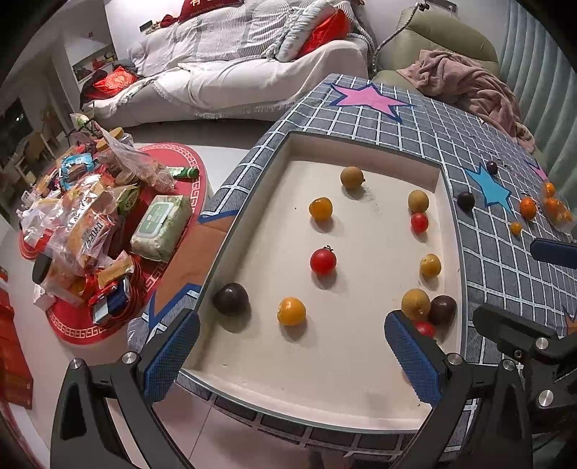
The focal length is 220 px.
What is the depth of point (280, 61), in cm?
85.3
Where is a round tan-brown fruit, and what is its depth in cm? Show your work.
Location: (351, 176)
Opposite edges: (349, 166), (354, 188)
Span in pixels = √((354 − 349)² + (188 − 166)²) = 23 px
Physical span ≈ 2.5 cm
Distance from the camera = focal length × physical span / span in pixels = 220 × 2.5 / 23 = 23.9 cm
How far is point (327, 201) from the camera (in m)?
0.21
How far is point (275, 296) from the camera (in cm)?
18.4
